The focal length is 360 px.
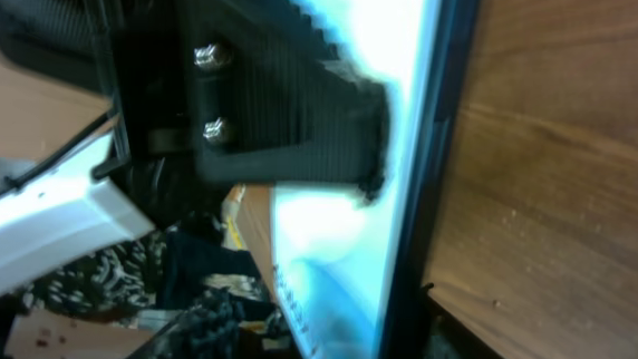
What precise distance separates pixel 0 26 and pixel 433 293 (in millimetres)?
382

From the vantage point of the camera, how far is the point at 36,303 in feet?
1.041

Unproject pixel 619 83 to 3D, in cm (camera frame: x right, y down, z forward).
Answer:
(22.5, -7.2, 26.5)

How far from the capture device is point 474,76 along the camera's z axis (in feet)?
1.260

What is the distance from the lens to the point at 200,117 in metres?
0.102

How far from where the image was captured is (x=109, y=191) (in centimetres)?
20.8

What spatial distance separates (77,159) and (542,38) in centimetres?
38.5

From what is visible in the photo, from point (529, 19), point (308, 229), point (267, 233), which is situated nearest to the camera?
point (308, 229)

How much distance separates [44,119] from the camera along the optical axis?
2.908ft

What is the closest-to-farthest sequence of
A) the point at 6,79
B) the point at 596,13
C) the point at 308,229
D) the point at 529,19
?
the point at 308,229 < the point at 596,13 < the point at 529,19 < the point at 6,79

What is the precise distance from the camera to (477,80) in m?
0.380

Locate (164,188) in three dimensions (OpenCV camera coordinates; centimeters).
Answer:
(-9.2, 0.6, 21.6)

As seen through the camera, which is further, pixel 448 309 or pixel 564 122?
pixel 448 309

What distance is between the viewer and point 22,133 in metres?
0.883

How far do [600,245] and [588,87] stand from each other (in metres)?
0.125

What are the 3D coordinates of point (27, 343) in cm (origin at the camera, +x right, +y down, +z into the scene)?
(-23.2, 13.1, 28.9)

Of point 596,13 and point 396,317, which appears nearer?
point 396,317

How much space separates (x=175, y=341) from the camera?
6.5 cm

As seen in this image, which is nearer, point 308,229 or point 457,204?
point 308,229

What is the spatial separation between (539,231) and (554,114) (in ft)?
0.328

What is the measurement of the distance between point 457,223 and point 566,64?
171 mm

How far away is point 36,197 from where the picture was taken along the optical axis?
0.211 metres

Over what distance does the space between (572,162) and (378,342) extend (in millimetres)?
276
